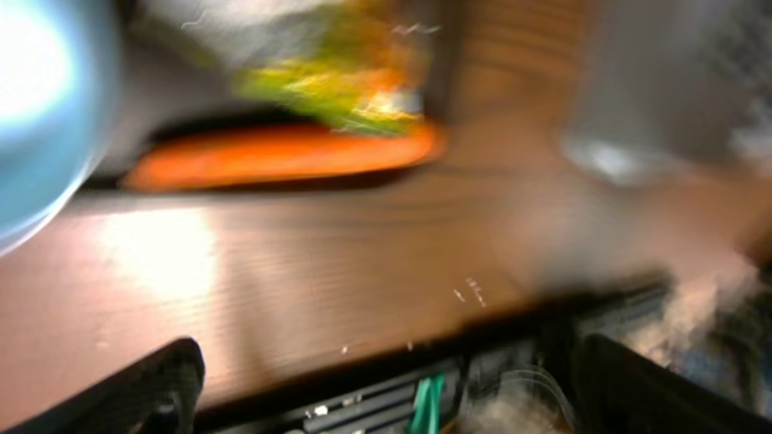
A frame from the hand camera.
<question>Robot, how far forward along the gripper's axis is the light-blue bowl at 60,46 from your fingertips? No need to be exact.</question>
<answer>8 cm.</answer>
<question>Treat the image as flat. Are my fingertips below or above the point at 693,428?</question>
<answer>Above.</answer>
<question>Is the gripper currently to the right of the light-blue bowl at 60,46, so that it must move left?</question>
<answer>Yes.</answer>
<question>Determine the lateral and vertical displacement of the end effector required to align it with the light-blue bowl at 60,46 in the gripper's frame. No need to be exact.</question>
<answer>Left 12 cm, up 7 cm.</answer>
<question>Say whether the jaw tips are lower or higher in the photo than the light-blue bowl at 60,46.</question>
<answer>Lower.</answer>
